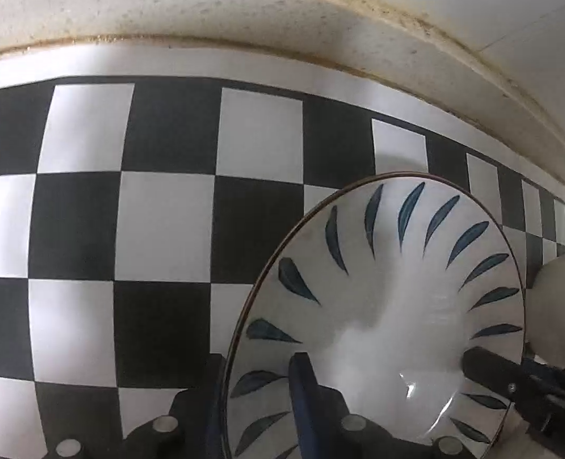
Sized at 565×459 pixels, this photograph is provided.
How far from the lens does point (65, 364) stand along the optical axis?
0.102 m

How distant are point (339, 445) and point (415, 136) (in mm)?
170

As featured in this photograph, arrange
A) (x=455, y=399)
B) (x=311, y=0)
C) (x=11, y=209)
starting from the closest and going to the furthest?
(x=11, y=209) → (x=311, y=0) → (x=455, y=399)

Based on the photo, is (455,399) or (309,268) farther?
(455,399)

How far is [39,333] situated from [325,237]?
13.3cm

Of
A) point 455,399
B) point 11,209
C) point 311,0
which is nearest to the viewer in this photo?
point 11,209

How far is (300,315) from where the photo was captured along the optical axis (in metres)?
0.143

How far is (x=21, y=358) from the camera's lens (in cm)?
9.5

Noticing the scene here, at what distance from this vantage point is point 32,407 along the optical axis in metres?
0.093

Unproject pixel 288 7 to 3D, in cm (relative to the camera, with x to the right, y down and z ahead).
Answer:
(0.6, -11.0, 13.2)

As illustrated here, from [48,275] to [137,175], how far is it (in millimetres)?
56

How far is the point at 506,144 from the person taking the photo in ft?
0.742

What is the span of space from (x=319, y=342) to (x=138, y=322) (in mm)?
85

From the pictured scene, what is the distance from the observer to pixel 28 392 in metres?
0.094

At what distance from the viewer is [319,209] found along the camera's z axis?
143 mm

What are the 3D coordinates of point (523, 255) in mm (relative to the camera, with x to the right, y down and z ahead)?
(207, 13, 219)

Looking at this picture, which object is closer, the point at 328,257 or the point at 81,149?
the point at 81,149

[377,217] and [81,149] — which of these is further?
[377,217]

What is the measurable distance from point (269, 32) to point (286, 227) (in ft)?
0.340

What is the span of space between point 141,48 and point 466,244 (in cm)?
21.0

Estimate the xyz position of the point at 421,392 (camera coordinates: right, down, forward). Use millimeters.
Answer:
(91, 99, 172)

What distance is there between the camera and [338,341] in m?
0.156

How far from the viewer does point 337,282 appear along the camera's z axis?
0.153 metres
